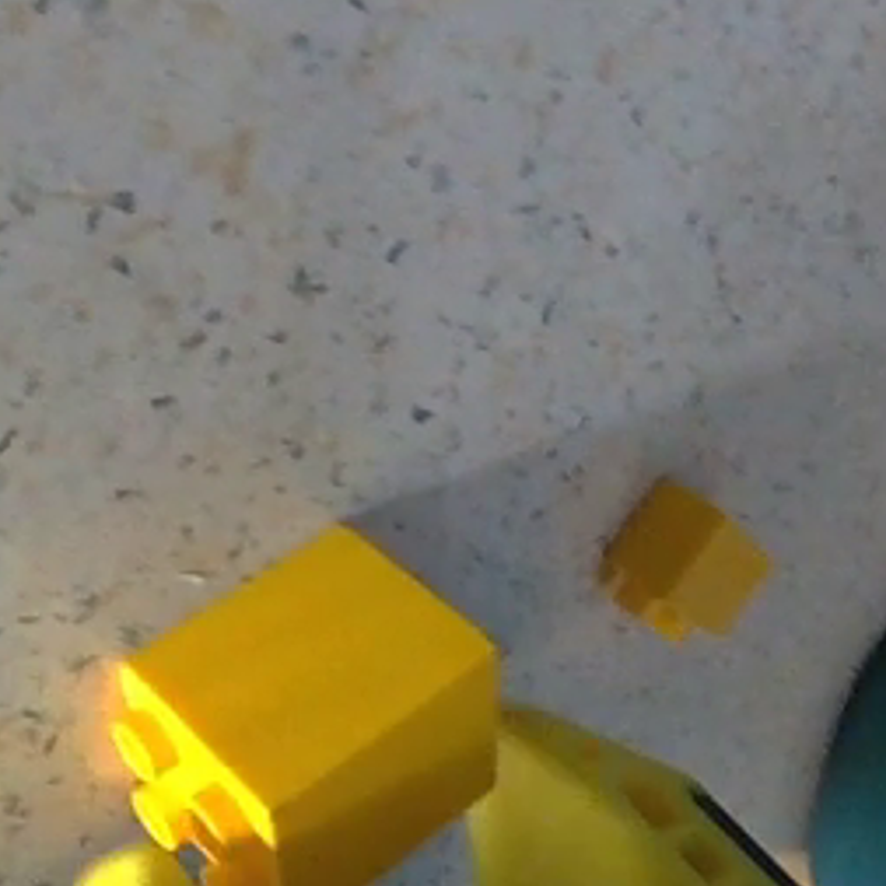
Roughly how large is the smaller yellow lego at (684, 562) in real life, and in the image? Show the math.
True span ≈ 2.4 cm
Edges: (644, 620), (721, 512)
Apparent span = √((721 − 644)² + (620 − 512)²) = 133 px
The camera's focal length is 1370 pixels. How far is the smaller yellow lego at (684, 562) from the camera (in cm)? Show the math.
Depth = focal length × true span / apparent span = 1370 × 2.4 / 133 = 24.7 cm
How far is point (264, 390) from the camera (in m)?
0.17
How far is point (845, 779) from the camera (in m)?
0.41
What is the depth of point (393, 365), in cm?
18.3
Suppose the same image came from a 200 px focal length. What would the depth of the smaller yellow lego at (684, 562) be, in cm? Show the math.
Depth = focal length × true span / apparent span = 200 × 2.4 / 133 = 3.6 cm
